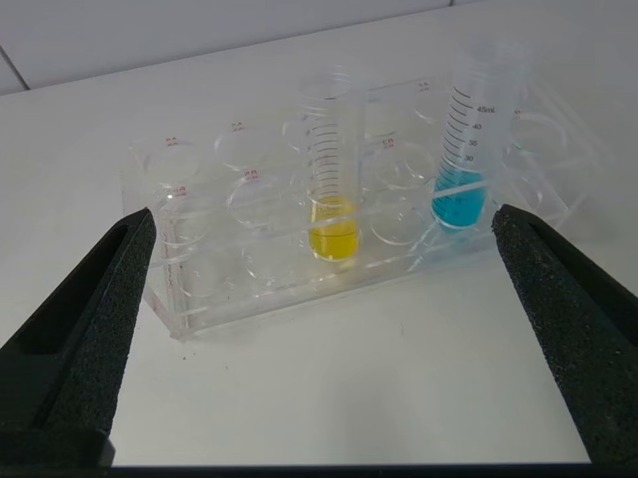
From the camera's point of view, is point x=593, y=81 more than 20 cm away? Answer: Yep.
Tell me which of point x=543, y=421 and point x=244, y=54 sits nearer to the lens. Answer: Point x=543, y=421.
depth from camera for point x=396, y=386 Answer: Roughly 23.5 cm.
